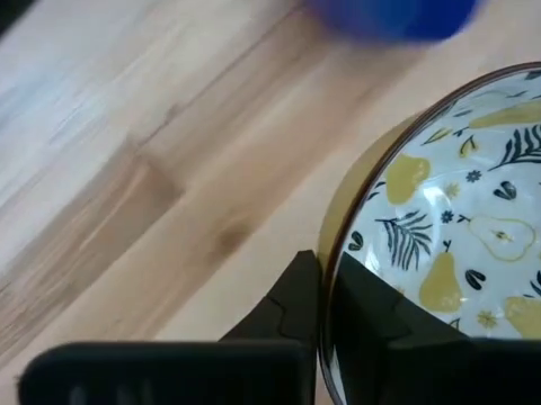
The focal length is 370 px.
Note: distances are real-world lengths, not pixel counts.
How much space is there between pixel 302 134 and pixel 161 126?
3.20 inches

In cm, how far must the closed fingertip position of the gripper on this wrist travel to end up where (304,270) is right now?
2.2

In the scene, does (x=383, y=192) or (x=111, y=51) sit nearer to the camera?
(x=383, y=192)

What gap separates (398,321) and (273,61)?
0.600ft

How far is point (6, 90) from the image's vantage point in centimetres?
16.9

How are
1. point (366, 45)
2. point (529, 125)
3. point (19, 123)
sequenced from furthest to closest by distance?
point (366, 45)
point (19, 123)
point (529, 125)

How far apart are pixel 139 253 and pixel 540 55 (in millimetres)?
349

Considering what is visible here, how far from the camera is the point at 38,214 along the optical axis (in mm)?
177

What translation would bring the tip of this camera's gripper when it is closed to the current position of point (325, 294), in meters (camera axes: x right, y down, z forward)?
(-0.002, 0.003, -0.017)

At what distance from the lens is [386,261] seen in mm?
130

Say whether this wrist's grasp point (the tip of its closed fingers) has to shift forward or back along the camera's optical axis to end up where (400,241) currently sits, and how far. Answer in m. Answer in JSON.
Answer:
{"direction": "forward", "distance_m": 0.023}

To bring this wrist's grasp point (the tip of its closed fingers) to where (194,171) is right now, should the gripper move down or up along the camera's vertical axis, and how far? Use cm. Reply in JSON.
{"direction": "up", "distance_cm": 3.7}

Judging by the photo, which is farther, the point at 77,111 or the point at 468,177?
the point at 77,111

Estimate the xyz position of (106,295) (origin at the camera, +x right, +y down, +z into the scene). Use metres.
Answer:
(-0.083, 0.047, 0.189)

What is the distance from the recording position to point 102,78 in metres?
0.182

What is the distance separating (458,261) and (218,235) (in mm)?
124

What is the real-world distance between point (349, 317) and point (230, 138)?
0.148 metres

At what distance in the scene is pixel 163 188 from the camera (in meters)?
0.196

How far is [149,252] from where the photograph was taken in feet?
0.641

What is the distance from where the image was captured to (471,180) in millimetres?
133

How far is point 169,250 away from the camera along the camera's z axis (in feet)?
0.653

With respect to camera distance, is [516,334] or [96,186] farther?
[96,186]

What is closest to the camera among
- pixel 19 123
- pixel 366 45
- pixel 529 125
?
pixel 529 125

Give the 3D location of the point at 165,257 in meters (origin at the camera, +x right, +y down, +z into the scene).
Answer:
(-0.056, 0.029, 0.198)

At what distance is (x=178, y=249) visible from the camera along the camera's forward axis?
201mm

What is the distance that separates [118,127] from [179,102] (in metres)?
0.033

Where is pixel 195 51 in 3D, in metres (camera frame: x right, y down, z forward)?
(-0.040, -0.081, 0.197)
